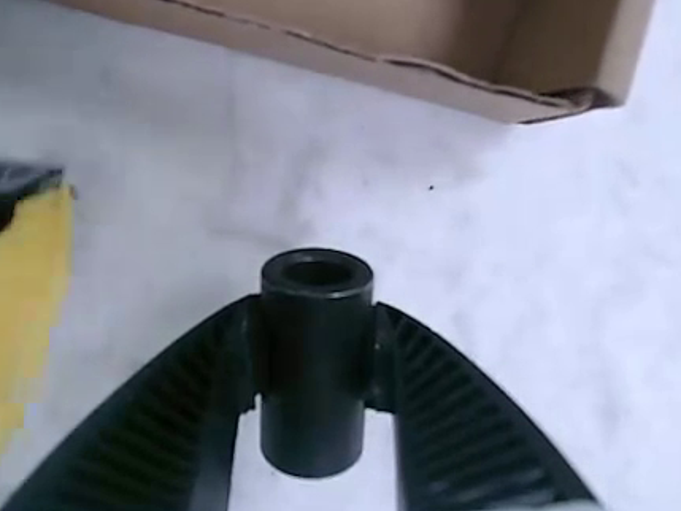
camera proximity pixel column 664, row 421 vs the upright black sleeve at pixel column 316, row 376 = upright black sleeve at pixel column 316, row 376
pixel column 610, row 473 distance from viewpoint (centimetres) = 16.0
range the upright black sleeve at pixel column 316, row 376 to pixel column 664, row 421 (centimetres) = 8.4
